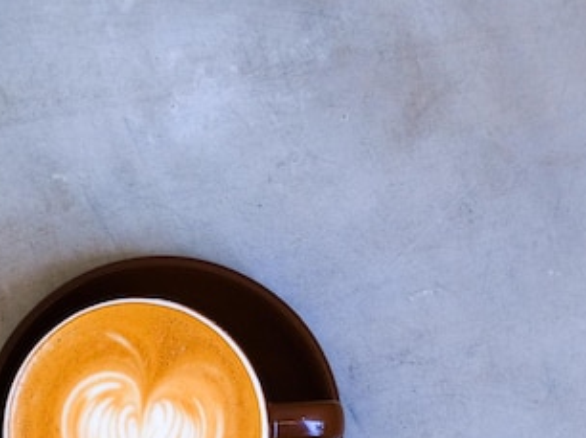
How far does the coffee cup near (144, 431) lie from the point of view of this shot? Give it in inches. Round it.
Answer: About 27 in from the camera.
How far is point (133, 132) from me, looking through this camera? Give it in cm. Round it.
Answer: It's about 76 cm away.
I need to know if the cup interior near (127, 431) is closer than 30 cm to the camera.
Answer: no
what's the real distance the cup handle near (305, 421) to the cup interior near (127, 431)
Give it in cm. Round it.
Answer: 7 cm
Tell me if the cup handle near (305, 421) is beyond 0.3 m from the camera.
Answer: yes
